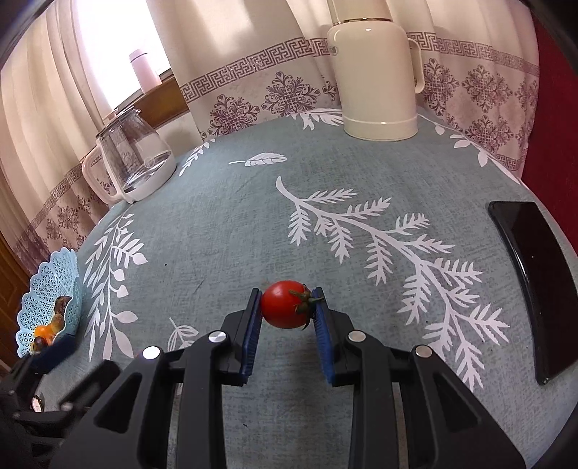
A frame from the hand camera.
### Which one is farther, camera-wise: the point at 460,171 or the point at 442,292? Use a full sentence.
Comparing how far the point at 460,171 and the point at 442,292 are from the camera, the farther is the point at 460,171.

### Estimate the distance that separates the point at 193,74 and the point at 456,283. Measure in cm. Use a full sentence.
The estimated distance from the point at 456,283 to the point at 193,74 is 59.8 cm.

### Find the depth of the point at 149,264. Measure in cm. Tell me briefly.
The depth of the point at 149,264 is 22.7 cm.

